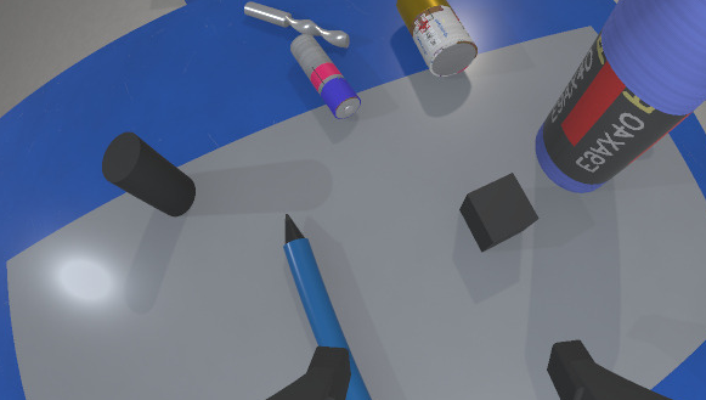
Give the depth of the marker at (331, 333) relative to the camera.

Its depth is about 6.7 inches.

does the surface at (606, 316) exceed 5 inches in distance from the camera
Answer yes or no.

yes

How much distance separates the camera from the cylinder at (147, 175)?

It's about 6.7 inches away.

